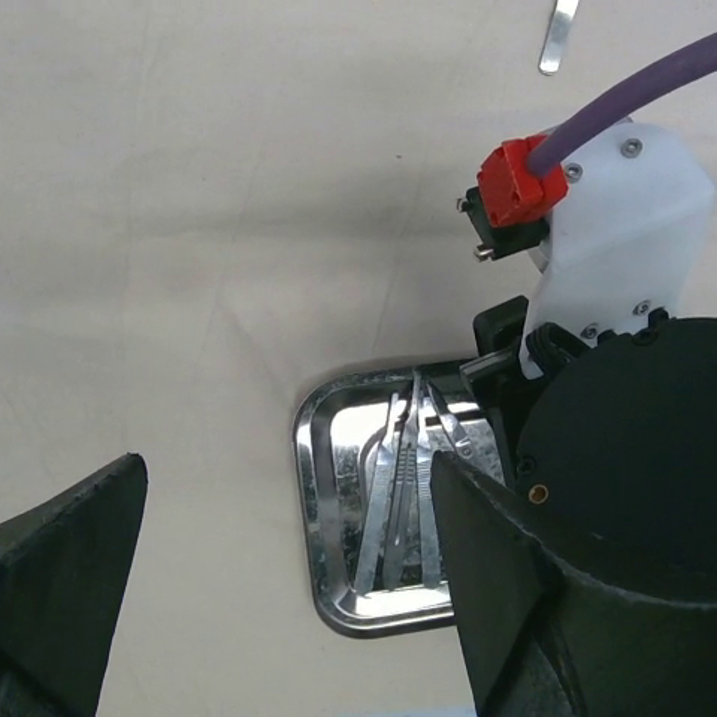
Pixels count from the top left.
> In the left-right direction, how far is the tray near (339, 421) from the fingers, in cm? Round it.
2 to the right
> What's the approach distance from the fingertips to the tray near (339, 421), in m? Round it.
0.11
